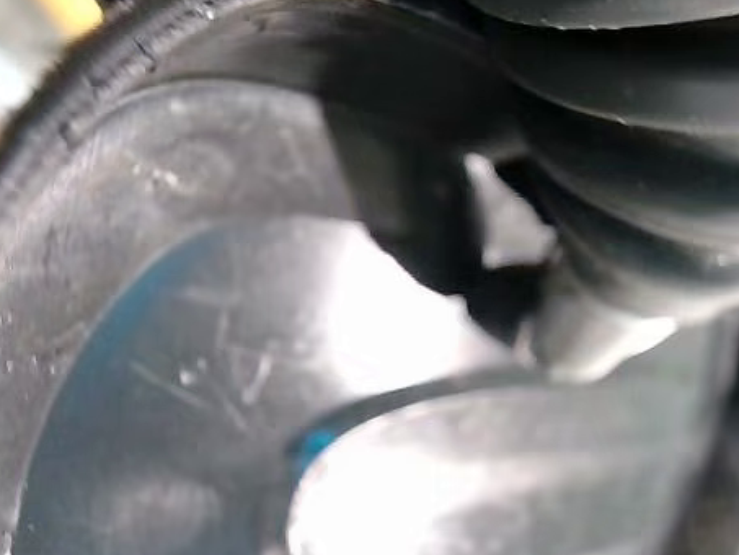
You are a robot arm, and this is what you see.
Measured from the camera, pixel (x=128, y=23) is 2.0 in away.
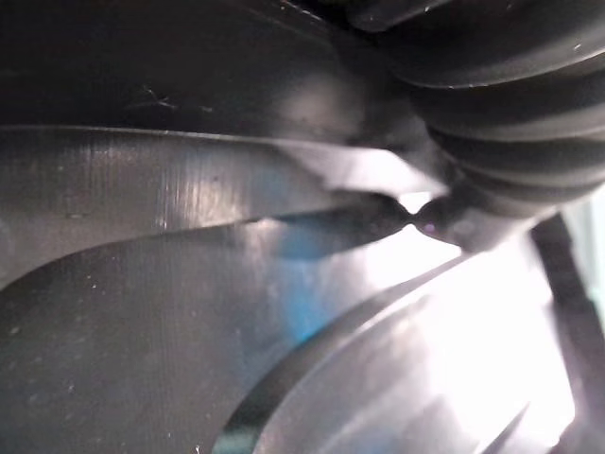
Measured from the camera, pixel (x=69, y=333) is 2.6 in away.
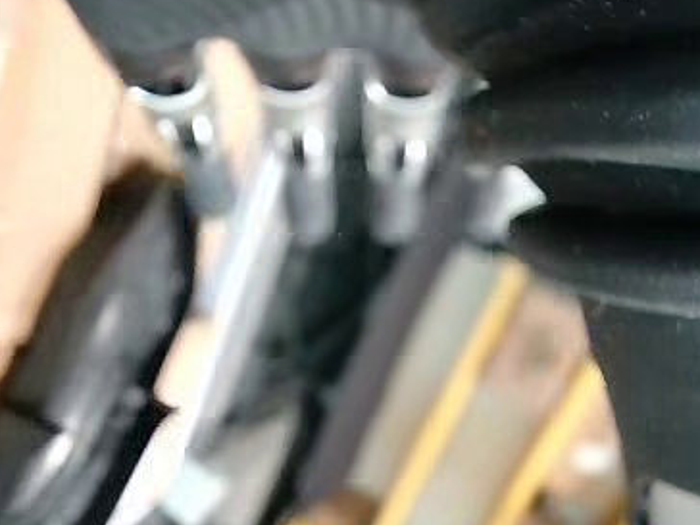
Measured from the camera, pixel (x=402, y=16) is 3.7 in away.
